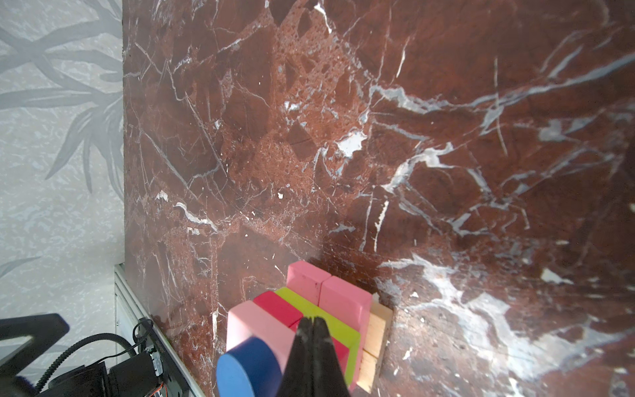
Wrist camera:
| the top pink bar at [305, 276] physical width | 0.027 m |
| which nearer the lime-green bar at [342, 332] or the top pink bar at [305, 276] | the lime-green bar |
